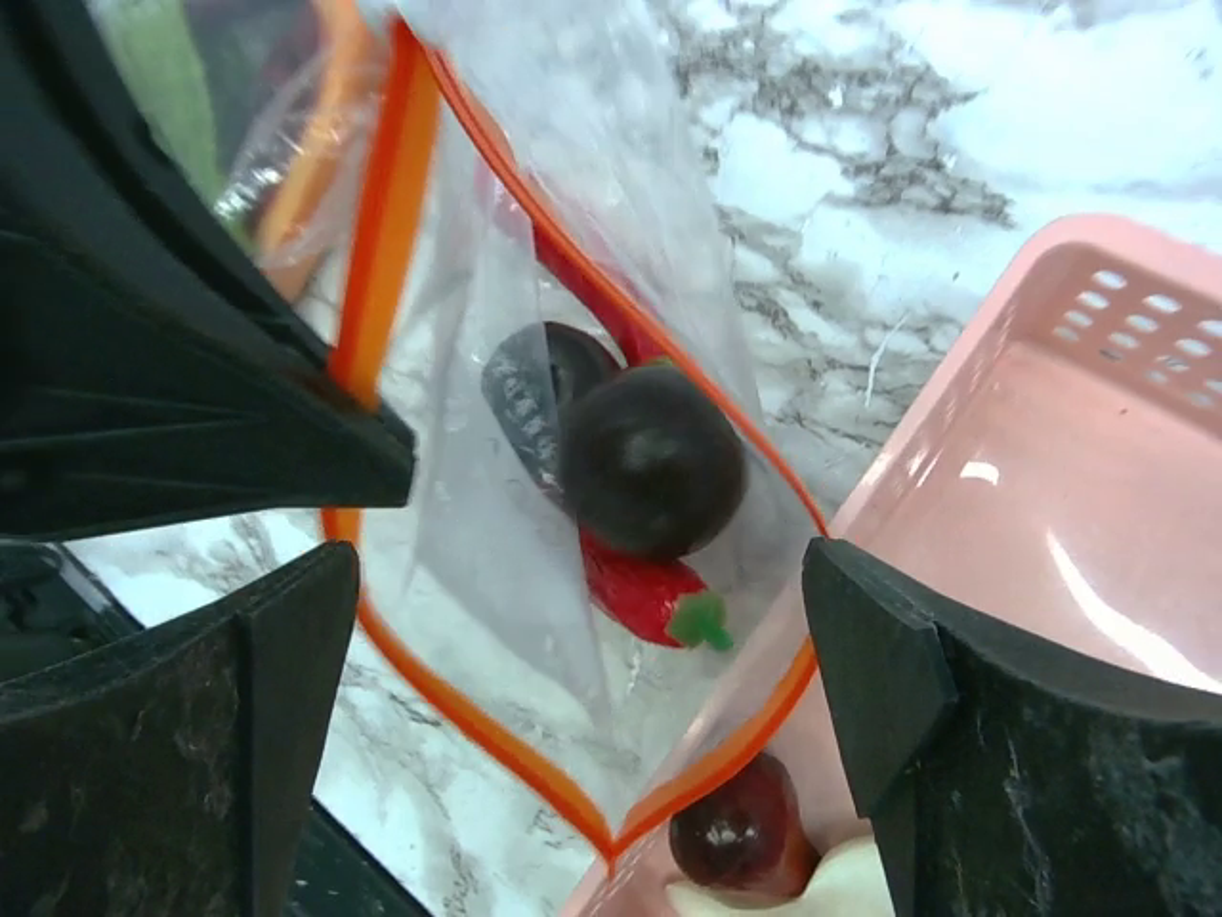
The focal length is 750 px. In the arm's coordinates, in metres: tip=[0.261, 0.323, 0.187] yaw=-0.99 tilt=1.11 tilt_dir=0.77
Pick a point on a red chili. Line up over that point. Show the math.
Red chili: at (663, 602)
Where the gripper would land: (705, 574)
Offset right in the picture ≈ -0.011 m
Offset up in the picture ≈ -0.008 m
Picture right, in the arm's axes = (cos(yaw), sin(yaw)) = (cos(-0.99), sin(-0.99)) = (0.549, -0.836)
Picture up, in the arm's axes = (-sin(yaw), cos(yaw)) = (0.836, 0.549)
Move = offset right * picture right + offset up * picture up = -0.011 * (0.549, -0.836) + (-0.008) * (0.836, 0.549) = (-0.013, 0.005) m
Target = tip + move = (0.261, 0.323) + (-0.013, 0.005) = (0.248, 0.328) m
Distance to move = sqrt((-0.013)^2 + 0.005^2) = 0.014 m
Lined up already (within 0.02 m)? 0.014 < 0.02, so yes
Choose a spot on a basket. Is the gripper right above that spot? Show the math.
Basket: at (1045, 486)
Where the gripper would land: (705, 574)
Offset right in the picture ≈ 0.113 m
Offset up in the picture ≈ 0.031 m
Picture right, in the arm's axes = (cos(yaw), sin(yaw)) = (cos(-0.99), sin(-0.99)) = (0.549, -0.836)
Picture up, in the arm's axes = (-sin(yaw), cos(yaw)) = (0.836, 0.549)
Move = offset right * picture right + offset up * picture up = 0.113 * (0.549, -0.836) + 0.031 * (0.836, 0.549) = (0.088, -0.077) m
Target = tip + move = (0.261, 0.323) + (0.088, -0.077) = (0.349, 0.246) m
Distance to move = sqrt(0.088^2 + (-0.077)^2) = 0.117 m
Lined up (within 0.02 m)? 0.117 >= 0.02, so no
